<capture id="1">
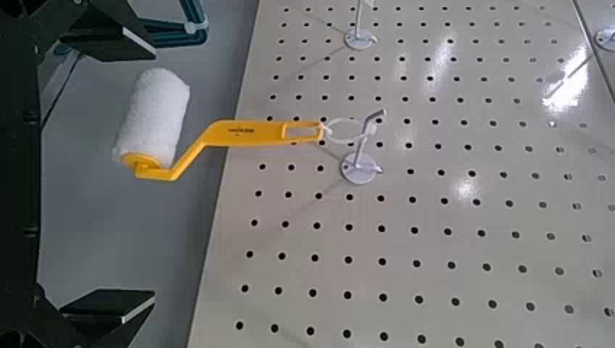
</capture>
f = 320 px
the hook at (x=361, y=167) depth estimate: 30 cm.
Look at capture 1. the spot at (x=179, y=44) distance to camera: 26 cm.
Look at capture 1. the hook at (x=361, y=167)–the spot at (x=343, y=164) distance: 2 cm.
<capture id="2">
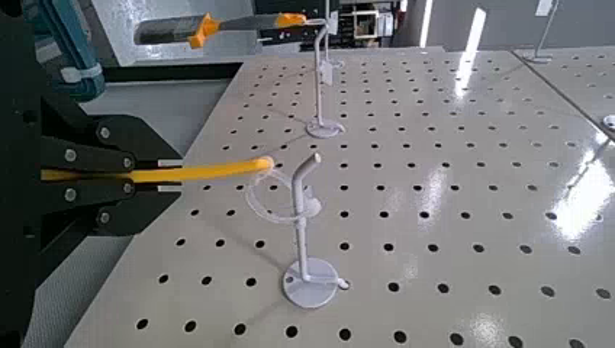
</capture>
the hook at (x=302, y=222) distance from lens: 15 cm.
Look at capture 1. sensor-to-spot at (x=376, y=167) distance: 30 cm.
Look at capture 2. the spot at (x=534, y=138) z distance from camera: 29 cm.
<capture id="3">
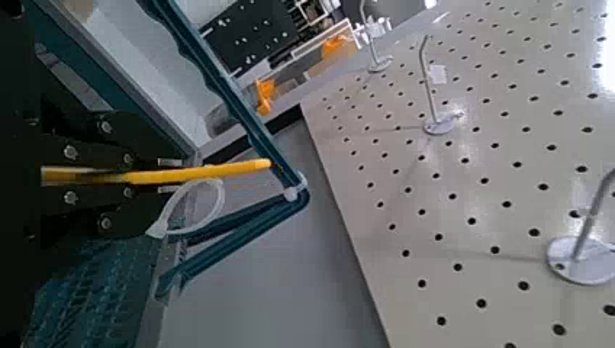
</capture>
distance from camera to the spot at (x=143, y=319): 20 cm.
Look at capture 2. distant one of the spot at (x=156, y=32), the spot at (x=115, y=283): The spot at (x=156, y=32).
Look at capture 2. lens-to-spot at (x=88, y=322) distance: 18 cm.
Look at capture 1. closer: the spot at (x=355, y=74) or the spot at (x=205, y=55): The spot at (x=355, y=74).
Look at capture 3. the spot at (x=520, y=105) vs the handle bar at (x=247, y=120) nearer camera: The handle bar at (x=247, y=120).
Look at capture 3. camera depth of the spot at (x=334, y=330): 27 cm.
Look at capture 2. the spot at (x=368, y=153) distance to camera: 29 cm.
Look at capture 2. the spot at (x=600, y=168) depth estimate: 25 cm.
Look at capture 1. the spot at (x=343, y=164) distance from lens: 31 cm.
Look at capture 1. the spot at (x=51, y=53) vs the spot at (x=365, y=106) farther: The spot at (x=365, y=106).
